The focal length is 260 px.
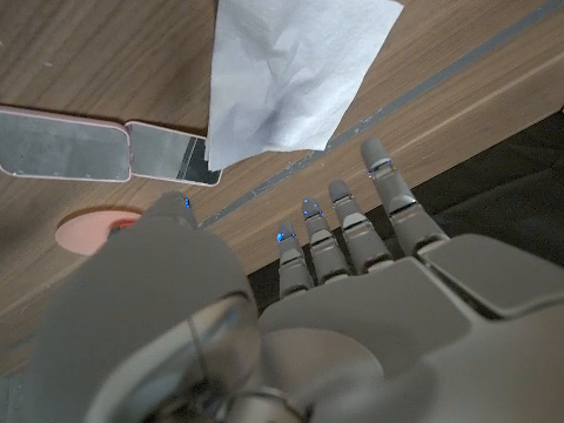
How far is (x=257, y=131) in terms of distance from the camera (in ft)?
0.835

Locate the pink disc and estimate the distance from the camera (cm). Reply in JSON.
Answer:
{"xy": [100, 229], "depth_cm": 30.8}

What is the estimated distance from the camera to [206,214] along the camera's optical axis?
13.79 inches

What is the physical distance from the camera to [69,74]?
6.91 inches

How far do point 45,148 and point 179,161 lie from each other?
9.4 centimetres

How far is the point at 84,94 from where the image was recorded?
0.189 meters

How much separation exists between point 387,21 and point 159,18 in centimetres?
16.2

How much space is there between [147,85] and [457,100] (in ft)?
1.054

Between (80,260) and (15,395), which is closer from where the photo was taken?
(80,260)

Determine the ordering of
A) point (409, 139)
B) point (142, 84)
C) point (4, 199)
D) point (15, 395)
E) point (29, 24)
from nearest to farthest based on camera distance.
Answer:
point (29, 24)
point (142, 84)
point (4, 199)
point (409, 139)
point (15, 395)

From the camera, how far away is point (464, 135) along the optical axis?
36.3 cm

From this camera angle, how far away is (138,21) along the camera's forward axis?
16.2 cm

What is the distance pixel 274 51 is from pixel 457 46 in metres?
0.178

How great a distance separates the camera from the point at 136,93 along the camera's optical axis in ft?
0.649

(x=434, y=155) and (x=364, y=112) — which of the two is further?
(x=434, y=155)

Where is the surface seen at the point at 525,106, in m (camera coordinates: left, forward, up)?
(-0.339, 0.343, 0.134)

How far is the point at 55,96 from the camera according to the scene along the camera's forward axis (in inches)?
7.26

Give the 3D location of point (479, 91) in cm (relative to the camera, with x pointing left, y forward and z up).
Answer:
(-23.2, 29.3, 12.9)
